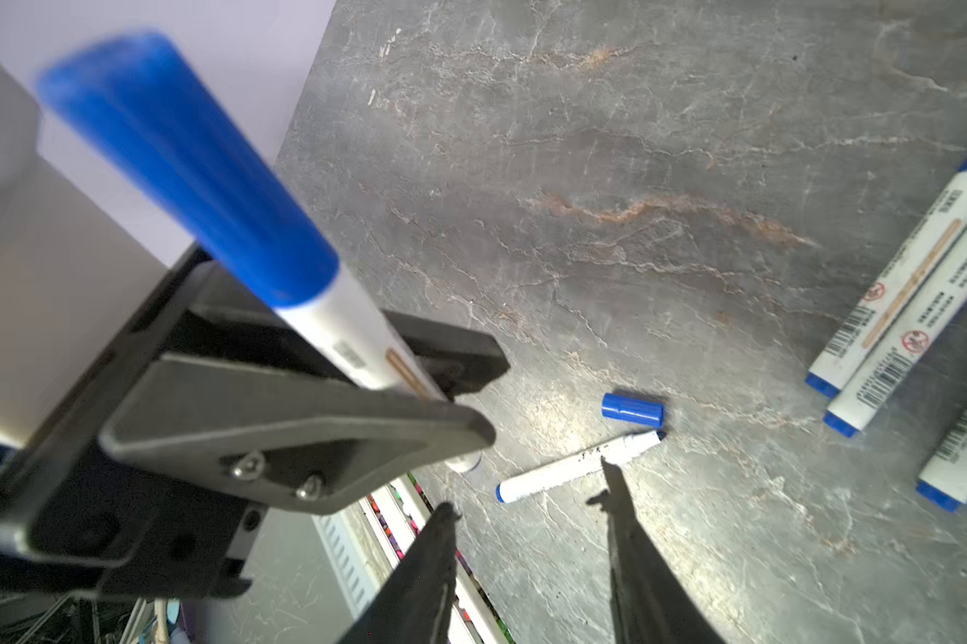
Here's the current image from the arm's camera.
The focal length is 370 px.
Query: If the image were displayed upside down on a monitor, which of the blue cap at column 125, row 89 or the small cap at column 926, row 490 would a viewer see further down the screen?
A. the small cap B. the blue cap
Result: B.
Query: If a scanner read the photo column by column starting from the left, which would it reach first: the blue cap at column 125, row 89 or the small cap at column 926, row 490?
A. the small cap B. the blue cap
Result: B.
Query: Which way would a fan aimed from the small cap at column 926, row 490 at the blue cap at column 125, row 89 push the air, right or left as seen by the camera?
A. right B. left
Result: B.
Query: If the camera may only move in a straight line, which of the small cap at column 926, row 490 or the blue cap at column 125, row 89 is the shorter trip to bump?
A. the small cap B. the blue cap
Result: B.
